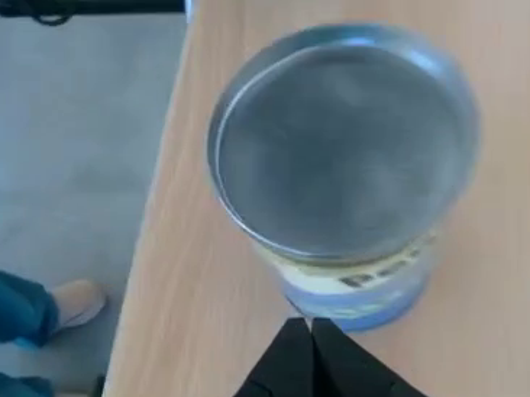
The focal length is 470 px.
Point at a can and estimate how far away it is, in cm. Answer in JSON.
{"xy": [345, 128], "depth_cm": 11.9}
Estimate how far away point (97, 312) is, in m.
1.248
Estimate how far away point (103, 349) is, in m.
1.220
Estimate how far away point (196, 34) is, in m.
0.266
